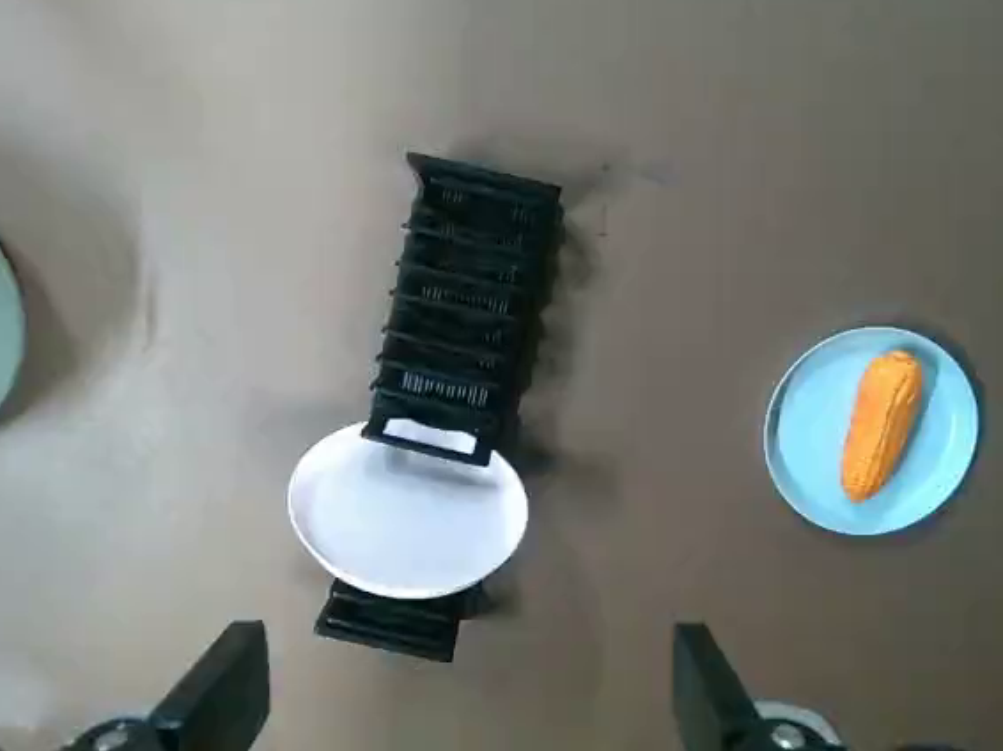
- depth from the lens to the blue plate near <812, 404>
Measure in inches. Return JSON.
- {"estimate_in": 23.8}
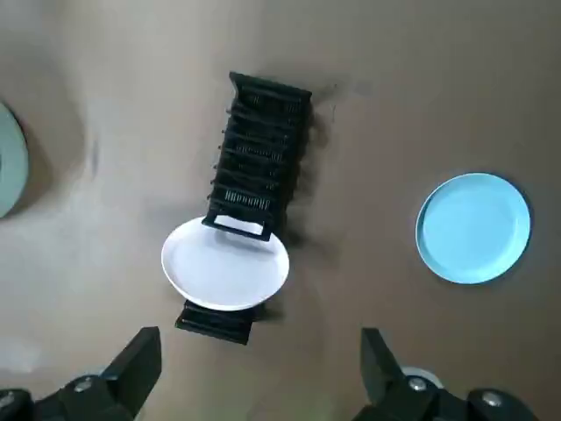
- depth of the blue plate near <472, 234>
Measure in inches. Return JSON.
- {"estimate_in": 22.3}
